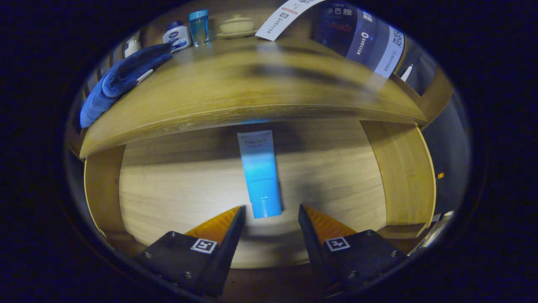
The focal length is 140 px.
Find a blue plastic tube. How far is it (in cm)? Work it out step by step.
Position in the image: (259, 172)
Edge pixels: (244, 176), (277, 171)
Apparent size = sqrt((277 - 244)**2 + (176 - 171)**2) = 33 px
Physical size ~ 3.8 cm
Distance = focal length * physical size / apparent size = 140 * 3.8 / 33 = 16.1 cm
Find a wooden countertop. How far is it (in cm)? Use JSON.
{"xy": [252, 84], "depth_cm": 7.4}
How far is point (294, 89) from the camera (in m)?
0.07
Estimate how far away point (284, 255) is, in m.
0.14
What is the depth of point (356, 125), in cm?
21.1
